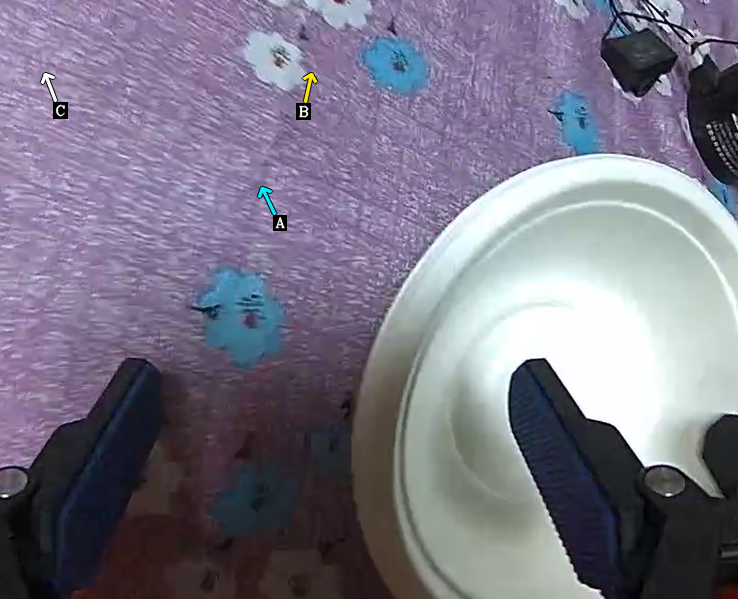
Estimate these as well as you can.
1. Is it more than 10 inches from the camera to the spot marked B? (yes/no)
No.
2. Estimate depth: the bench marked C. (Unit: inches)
Roughly 5 inches.
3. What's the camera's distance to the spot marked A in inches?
Roughly 6 inches.
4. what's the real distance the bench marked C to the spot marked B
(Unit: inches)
Roughly 3 inches.
